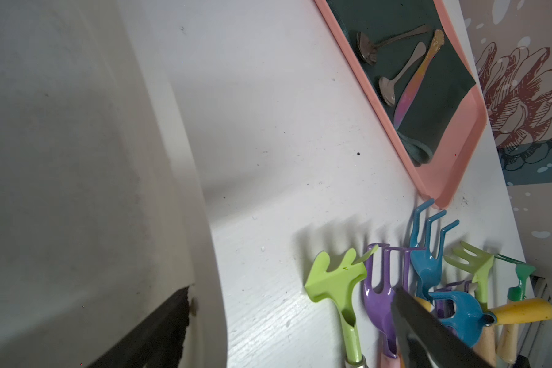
The yellow handle at pixel 534,309 is the target; the vertical direction the dark green cloth at pixel 383,18 needs to travel in the image is down.
The gripper lines up with the yellow handle at pixel 534,309 by moving to the right.
To come in line with the gripper, the dark green cloth at pixel 383,18 has to travel across the image to the left.
